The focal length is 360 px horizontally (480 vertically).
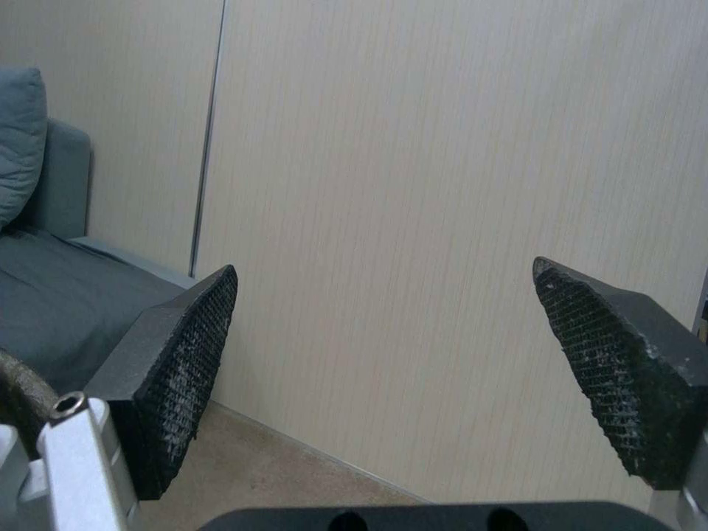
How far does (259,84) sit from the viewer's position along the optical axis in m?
1.030

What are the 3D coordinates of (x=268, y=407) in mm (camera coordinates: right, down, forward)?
(-273, 319, 1098)

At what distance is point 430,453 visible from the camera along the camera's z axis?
976mm

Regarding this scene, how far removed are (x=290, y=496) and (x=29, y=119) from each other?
109.5 centimetres

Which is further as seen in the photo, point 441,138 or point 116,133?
point 116,133

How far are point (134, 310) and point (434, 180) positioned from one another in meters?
0.744

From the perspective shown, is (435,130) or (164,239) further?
(164,239)

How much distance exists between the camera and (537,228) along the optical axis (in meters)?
0.867

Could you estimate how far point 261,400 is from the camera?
1.102 m

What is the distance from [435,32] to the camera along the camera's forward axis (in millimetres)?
892

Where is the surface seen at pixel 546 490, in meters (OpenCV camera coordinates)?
(0.473, 0.420, 0.905)

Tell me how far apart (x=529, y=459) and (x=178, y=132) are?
1.216 meters

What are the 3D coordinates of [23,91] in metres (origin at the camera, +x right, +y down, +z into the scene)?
(-0.968, -0.384, 1.031)

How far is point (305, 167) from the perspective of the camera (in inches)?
39.89

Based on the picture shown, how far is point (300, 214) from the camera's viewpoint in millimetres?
1027

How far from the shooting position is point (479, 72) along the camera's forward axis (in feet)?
2.875

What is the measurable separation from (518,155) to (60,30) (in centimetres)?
146.2

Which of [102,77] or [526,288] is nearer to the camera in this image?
[526,288]

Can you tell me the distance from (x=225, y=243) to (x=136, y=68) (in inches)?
20.13

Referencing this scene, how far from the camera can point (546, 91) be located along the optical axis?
84.0 cm

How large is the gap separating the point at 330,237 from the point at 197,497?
1.880 feet
